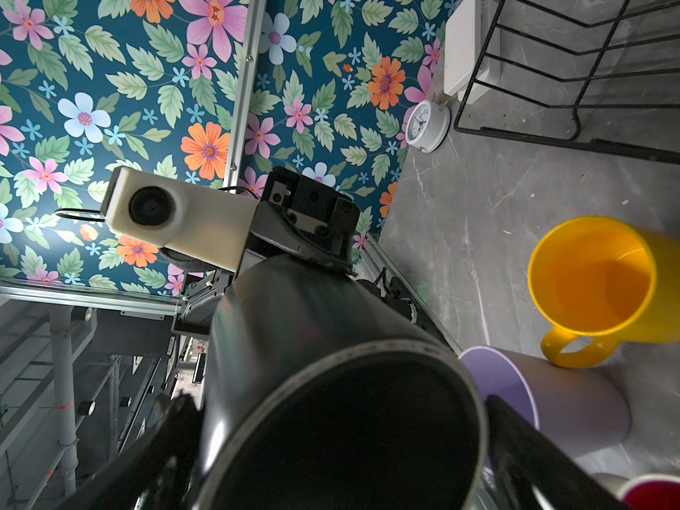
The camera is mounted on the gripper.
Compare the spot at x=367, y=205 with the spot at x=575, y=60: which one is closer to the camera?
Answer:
the spot at x=575, y=60
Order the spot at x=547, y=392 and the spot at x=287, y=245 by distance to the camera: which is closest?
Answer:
the spot at x=287, y=245
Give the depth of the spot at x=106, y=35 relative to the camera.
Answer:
approximately 540 millimeters
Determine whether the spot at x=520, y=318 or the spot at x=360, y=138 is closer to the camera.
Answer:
the spot at x=520, y=318
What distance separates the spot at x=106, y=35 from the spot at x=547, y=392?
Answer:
approximately 845 millimeters
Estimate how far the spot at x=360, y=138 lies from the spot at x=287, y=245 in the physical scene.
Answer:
approximately 644 millimeters
